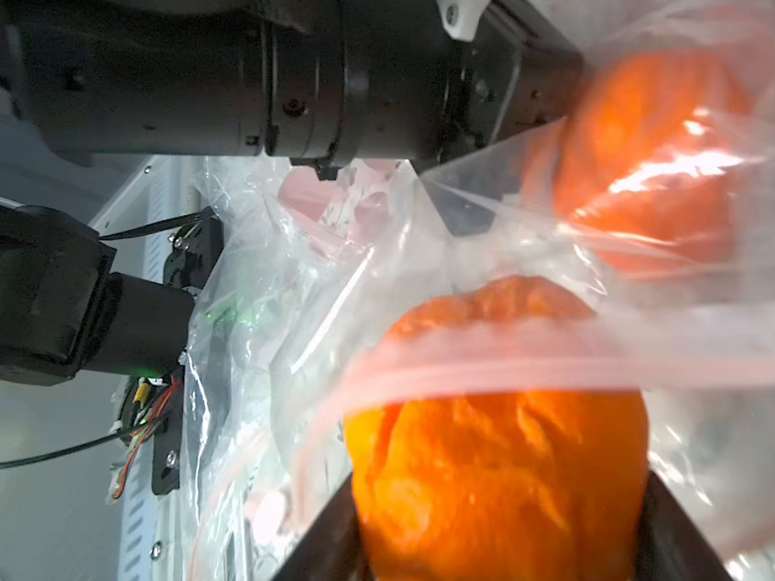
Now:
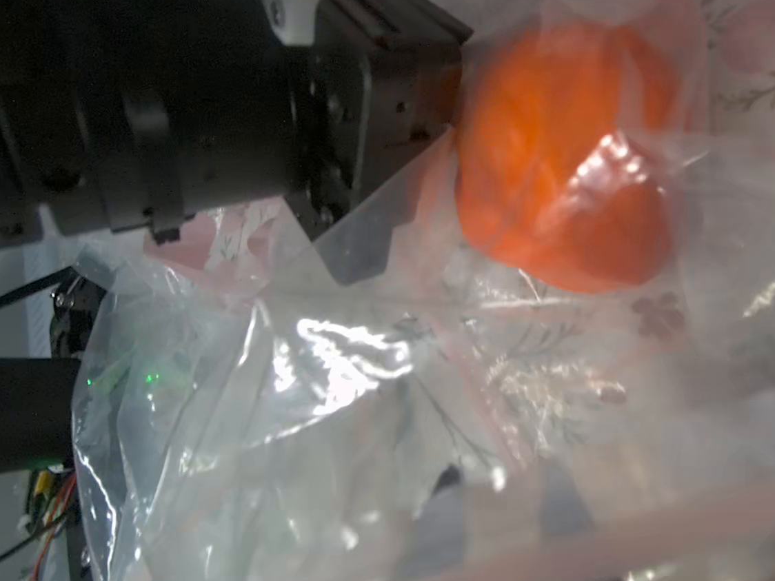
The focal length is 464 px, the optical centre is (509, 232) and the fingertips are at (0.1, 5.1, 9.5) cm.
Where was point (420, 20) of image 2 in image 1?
[551, 33]
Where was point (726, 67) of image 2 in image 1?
out of view
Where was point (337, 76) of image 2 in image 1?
[487, 66]
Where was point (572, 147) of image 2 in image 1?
[663, 139]
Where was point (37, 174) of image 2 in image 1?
[282, 101]
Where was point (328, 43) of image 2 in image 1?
[486, 40]
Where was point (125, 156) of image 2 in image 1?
[334, 100]
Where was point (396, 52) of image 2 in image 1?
[539, 51]
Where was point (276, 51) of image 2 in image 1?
[443, 43]
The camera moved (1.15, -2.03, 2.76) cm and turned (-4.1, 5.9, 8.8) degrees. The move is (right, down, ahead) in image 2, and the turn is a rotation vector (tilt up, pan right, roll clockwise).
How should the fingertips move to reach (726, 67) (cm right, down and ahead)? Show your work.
In image 1: out of view, so can't triangulate
Depth ≈ 16.3 cm
Right of the camera ≈ 7.7 cm
Down from the camera ≈ -5.4 cm
From the fingertips = (right, down, depth) − fingertips = (7.7, -5.4, 16.3) − (0.1, 5.1, 9.5) = (7.6, -10.5, 6.8) cm
Is that point where the fingertips would close? no
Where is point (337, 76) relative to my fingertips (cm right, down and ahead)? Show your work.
In image 1: (487, 66)
Lens distortion: small
Without the rotation = (487, 66) rotated by (4.1, -5.9, -8.8) degrees = (409, 34)
Shift in x = 409 − 337 = 72 px
Pixels from centre = 409 − 509 = -100 px
Depth = (focal length × move right − pixels from centre × move ahead) / shift = (464 × 1.15 − (-100) × 2.76) / 72 = (533.6 − (-276)) / 72 = 809.6 / 72 = 11.2 cm
Right of the camera ≈ -4.1 cm
Down from the camera ≈ -3.5 cm
From the fingertips = (right, down, depth) − fingertips = (-4.1, -3.5, 11.2) − (0.1, 5.1, 9.5) = (-4.2, -8.6, 1.7) cm
Is that point where the fingertips would close? no
